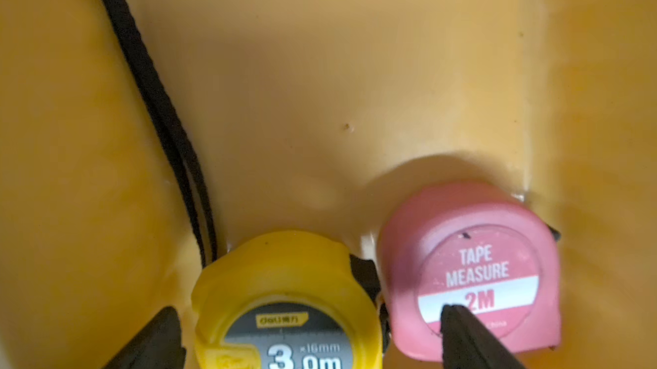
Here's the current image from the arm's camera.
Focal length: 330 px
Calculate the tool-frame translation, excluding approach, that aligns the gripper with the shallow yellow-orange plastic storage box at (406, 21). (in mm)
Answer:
The gripper should go 32 mm right and 72 mm up.
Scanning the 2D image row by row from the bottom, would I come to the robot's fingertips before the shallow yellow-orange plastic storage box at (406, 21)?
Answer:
Yes.
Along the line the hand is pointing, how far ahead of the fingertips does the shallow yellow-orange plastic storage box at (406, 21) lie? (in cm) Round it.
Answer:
About 5 cm.
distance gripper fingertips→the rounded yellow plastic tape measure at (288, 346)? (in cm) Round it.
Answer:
Estimated at 1 cm.
